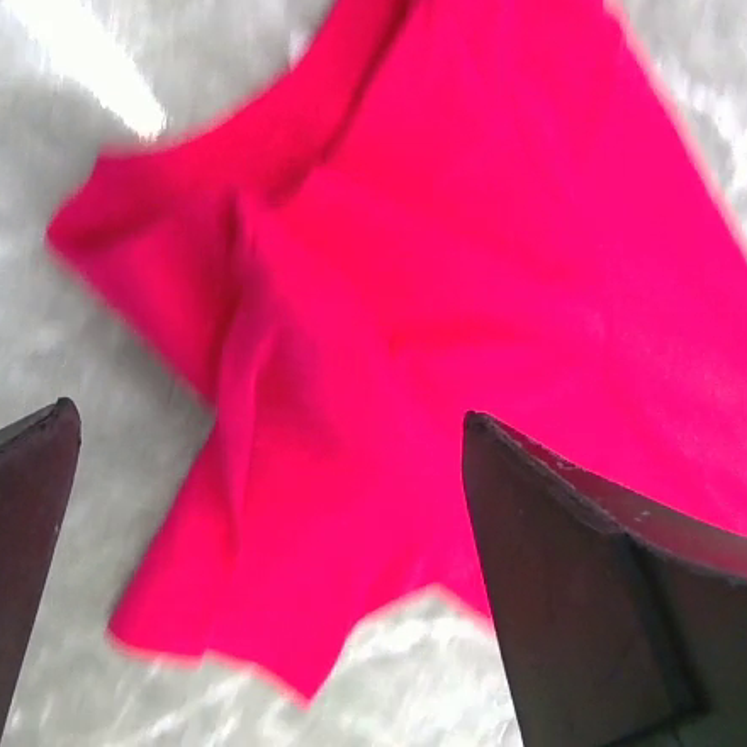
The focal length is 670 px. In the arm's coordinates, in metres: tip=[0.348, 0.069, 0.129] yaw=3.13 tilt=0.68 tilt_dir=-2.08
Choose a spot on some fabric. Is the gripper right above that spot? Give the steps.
Fabric: at (460, 216)
Spot straight below the gripper: (176, 313)
Error right in the picture ≈ 0.120 m
Error up in the picture ≈ 0.032 m
Picture right, in the arm's axes = (cos(yaw), sin(yaw)) = (cos(3.13), sin(3.13)) = (-1.000, 0.012)
Picture up, in the arm's axes = (-sin(yaw), cos(yaw)) = (-0.012, -1.000)
Move = error right × picture right + error up × picture up = 0.120 × (-1.000, 0.012) + 0.032 × (-0.012, -1.000) = (-0.120, -0.031) m
Goal = tip + move = (0.348, 0.069) + (-0.120, -0.031) = (0.228, 0.038) m
Length of the move = √((-0.120)² + (-0.031)²) = 0.124 m
Lined up (within 0.02 m)? 0.124 ≥ 0.02, so no
